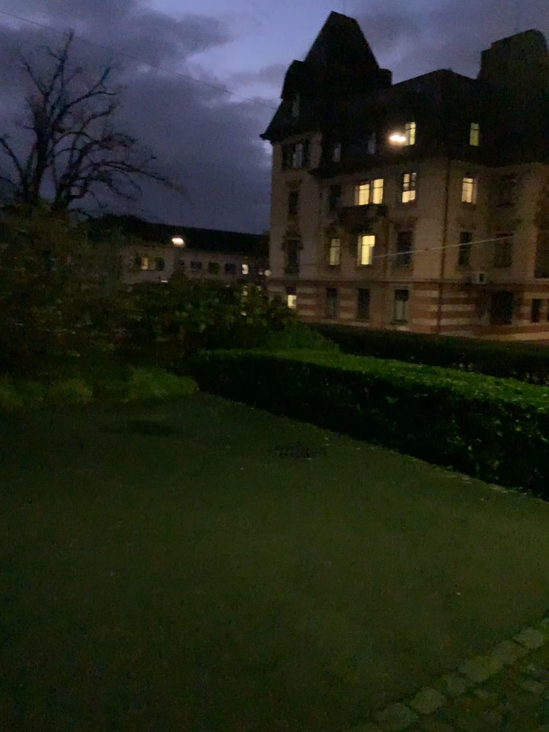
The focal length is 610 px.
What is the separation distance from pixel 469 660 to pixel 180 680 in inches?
48.7

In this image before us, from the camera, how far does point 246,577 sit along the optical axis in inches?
131

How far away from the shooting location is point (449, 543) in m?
3.91

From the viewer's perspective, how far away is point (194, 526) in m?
4.03

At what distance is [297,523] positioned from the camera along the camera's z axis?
4176 millimetres

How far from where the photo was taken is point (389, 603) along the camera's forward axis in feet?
10.2

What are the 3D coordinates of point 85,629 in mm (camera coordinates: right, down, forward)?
(-850, 1228, 2764)

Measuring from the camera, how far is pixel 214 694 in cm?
235

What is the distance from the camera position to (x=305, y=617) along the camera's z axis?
2.94 meters

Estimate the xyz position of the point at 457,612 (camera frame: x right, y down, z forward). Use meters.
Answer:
(0.92, 1.27, 3.05)

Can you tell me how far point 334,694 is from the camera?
239 centimetres

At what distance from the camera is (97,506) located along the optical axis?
14.1ft

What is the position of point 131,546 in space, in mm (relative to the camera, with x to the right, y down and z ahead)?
(-850, 1128, 3658)

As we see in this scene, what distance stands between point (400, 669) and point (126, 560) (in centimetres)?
165

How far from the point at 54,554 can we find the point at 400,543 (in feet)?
6.90
